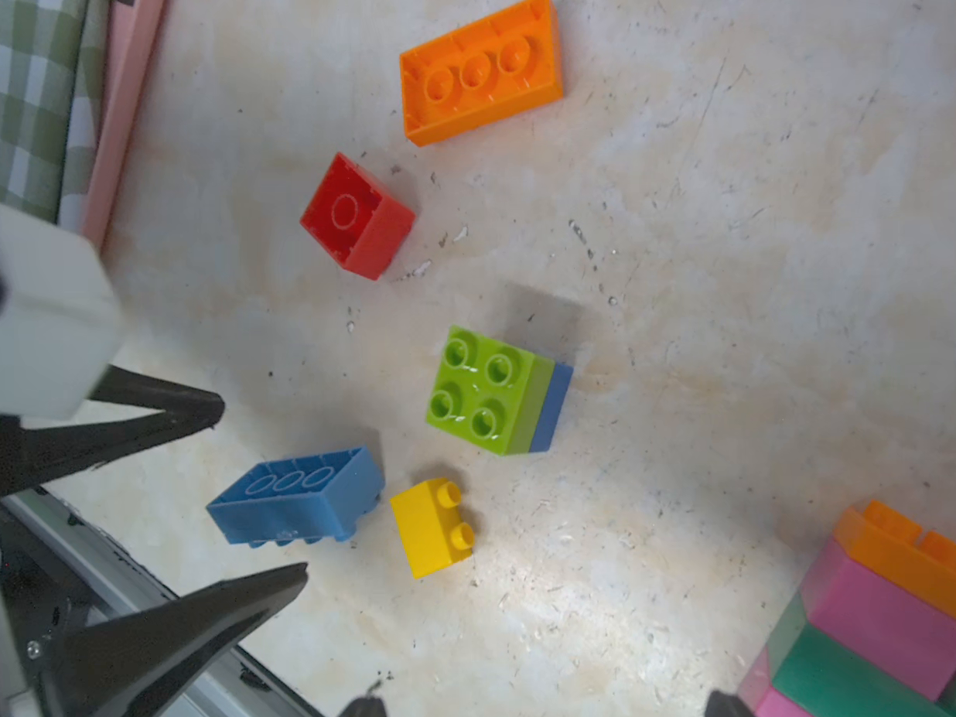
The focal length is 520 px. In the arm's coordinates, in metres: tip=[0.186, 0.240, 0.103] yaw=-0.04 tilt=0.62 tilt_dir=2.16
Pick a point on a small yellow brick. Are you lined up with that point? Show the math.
Small yellow brick: at (437, 536)
Going straight down, the gripper lands at: (653, 576)
Gap right in the image: about -0.076 m
Gap up in the image: about 0.009 m
Image right, in the arm's axes = (cos(yaw), sin(yaw)) = (cos(-0.04), sin(-0.04)) = (0.999, -0.040)
Image up, in the arm's axes = (-sin(yaw), cos(yaw)) = (0.040, 0.999)
Move = gap right * image right + gap up * image up = -0.076 * (0.999, -0.040) + 0.009 * (0.040, 0.999) = (-0.076, 0.012) m
Target = tip + move = (0.186, 0.240) + (-0.076, 0.012) = (0.110, 0.252) m
Distance to move = sqrt((-0.076)^2 + 0.012^2) = 0.077 m
Lined up (within 0.02 m)? 0.077 >= 0.02, so no
